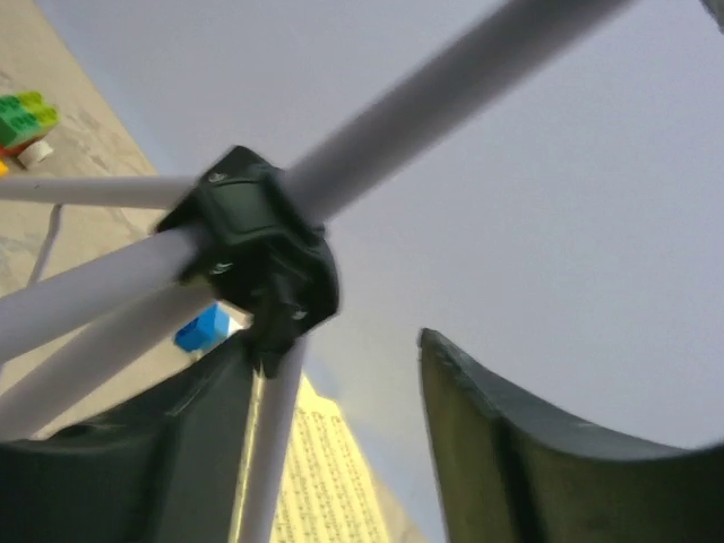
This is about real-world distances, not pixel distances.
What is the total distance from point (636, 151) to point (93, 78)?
0.68 metres

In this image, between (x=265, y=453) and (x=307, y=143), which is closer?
(x=265, y=453)

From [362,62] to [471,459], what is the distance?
575 mm

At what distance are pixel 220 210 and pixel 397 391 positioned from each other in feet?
1.91

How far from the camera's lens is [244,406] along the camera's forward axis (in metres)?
0.12

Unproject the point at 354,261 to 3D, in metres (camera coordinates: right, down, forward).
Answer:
(-0.010, -0.012, 0.639)

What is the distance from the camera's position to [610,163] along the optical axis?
57.2 centimetres

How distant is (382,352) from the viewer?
658 millimetres

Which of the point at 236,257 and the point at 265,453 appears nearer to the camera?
the point at 236,257

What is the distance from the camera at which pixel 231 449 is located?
112 mm

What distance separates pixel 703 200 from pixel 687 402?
9.69 inches

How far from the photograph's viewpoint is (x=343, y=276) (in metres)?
0.65

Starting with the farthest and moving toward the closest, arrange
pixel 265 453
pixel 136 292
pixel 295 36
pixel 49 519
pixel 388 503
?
pixel 388 503 > pixel 295 36 > pixel 265 453 > pixel 136 292 > pixel 49 519

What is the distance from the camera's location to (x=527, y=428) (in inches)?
2.81

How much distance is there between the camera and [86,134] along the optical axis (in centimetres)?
52.1

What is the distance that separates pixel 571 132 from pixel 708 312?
26.6 centimetres

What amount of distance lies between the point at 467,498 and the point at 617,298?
58.1 cm

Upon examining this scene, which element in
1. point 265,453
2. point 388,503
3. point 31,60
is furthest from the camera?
point 388,503

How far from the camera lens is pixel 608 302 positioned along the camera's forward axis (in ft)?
1.98

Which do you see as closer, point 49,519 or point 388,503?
point 49,519

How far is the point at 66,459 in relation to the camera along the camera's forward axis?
1.94 inches

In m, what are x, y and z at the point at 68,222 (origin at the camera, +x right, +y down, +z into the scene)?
(-0.261, -0.044, 0.422)

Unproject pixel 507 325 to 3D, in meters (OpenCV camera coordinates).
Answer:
(0.183, 0.068, 0.628)
